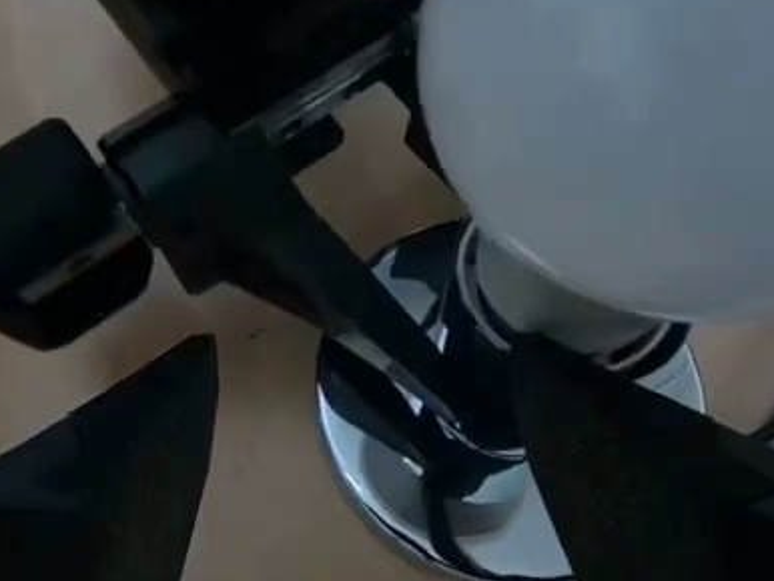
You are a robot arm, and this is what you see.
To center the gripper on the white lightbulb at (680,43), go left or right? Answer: right
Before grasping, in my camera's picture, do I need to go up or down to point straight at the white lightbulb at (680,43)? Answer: up
